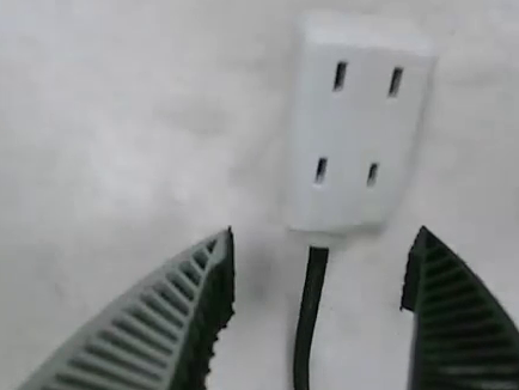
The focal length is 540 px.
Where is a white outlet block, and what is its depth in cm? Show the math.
Location: (355, 126)
Edge pixels: (289, 117), (419, 135)
Apparent size = √((419 − 289)² + (135 − 117)²) = 131 px
Real size ≈ 3.1 cm
Distance = focal length × real size / apparent size = 540 × 3.1 / 131 = 12.8 cm
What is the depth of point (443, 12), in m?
0.116
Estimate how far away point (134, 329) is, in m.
0.096
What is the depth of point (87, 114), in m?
0.123
